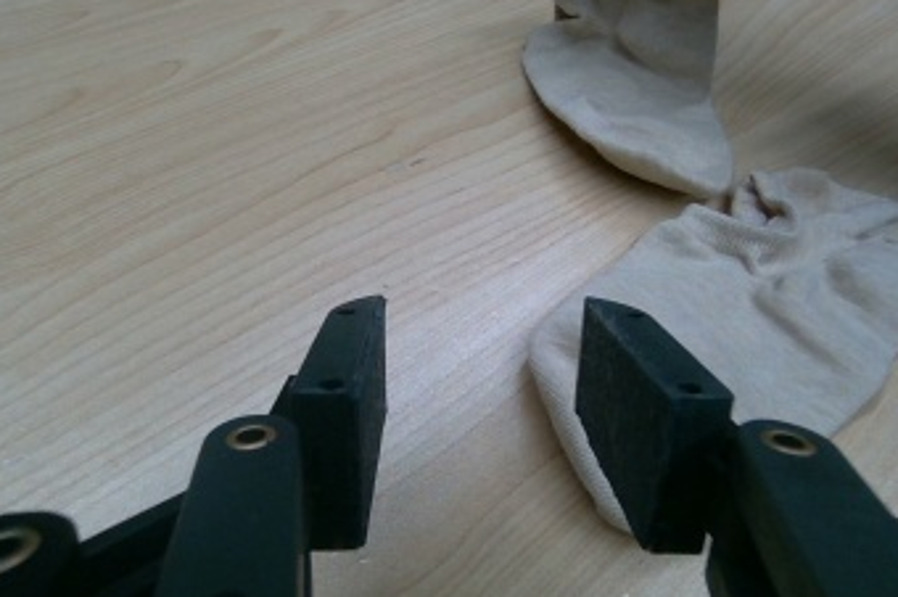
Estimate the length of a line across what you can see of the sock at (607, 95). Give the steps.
True span ≈ 7.8 cm
Opposite edges: (540, 95), (709, 95)
Span in the image = 709 − 540 = 169 px
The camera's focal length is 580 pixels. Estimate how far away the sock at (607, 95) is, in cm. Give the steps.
Depth = focal length × true span ÷ span in the image = 580 × 7.8 ÷ 169 = 26.8 cm
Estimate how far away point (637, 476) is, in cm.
8.1
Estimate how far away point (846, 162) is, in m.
0.24
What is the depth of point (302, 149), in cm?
22.7
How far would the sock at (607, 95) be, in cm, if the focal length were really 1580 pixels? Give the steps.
Depth = focal length × true span ÷ span in the image = 1580 × 7.8 ÷ 169 = 72.9 cm
